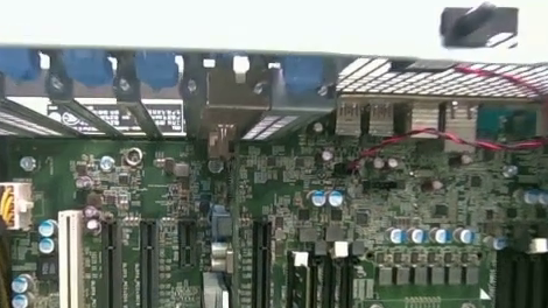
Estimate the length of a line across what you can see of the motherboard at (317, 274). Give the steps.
Real size: about 27.3 cm
Endpoints: (13, 269), (494, 278)
Apparent size = sqrt((494 - 13)^2 + (278 - 269)^2) = 481 px
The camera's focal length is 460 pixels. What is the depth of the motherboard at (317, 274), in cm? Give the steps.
Distance from the camera = focal length * real size / apparent size = 460 * 27.3 / 481 = 26.1 cm
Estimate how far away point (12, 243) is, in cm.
24.4
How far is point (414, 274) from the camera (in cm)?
26.1
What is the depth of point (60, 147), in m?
0.244
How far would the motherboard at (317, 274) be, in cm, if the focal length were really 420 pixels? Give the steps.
Distance from the camera = focal length * real size / apparent size = 420 * 27.3 / 481 = 23.8 cm
